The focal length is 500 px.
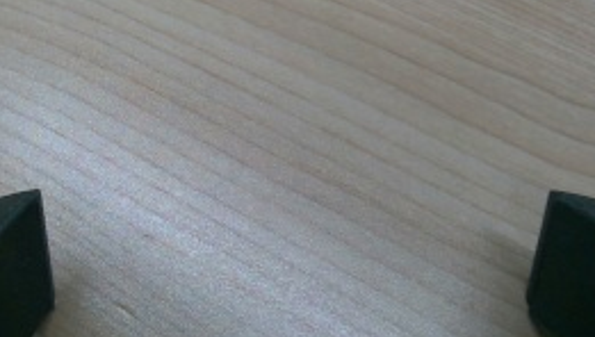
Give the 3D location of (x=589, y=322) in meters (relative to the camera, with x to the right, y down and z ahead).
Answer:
(0.043, 0.023, 0.078)

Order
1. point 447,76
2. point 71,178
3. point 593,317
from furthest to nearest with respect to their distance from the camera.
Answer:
point 447,76 → point 71,178 → point 593,317

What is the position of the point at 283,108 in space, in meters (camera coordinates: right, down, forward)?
(-0.004, -0.014, 0.116)

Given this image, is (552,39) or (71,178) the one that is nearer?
(71,178)

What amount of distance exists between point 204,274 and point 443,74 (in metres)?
0.075

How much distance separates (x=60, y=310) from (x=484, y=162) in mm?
94

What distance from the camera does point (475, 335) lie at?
9.6cm

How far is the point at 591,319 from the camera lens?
0.077 m

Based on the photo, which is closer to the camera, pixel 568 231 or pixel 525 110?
pixel 568 231

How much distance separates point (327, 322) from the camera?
0.095 meters

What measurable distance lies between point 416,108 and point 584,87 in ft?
0.138

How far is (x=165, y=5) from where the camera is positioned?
0.128 metres

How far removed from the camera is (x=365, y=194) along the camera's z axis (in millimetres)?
108

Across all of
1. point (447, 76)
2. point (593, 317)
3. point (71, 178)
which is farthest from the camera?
point (447, 76)

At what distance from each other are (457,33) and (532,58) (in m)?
0.019

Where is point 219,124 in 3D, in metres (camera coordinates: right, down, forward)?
(-0.018, -0.010, 0.113)

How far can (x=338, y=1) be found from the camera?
0.133 meters

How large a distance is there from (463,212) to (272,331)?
0.047 metres

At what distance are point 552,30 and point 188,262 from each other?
4.28 inches

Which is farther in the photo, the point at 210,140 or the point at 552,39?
the point at 552,39

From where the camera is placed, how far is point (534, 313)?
98 mm

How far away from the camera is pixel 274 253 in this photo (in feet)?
0.327

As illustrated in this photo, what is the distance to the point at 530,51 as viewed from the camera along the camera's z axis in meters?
0.130
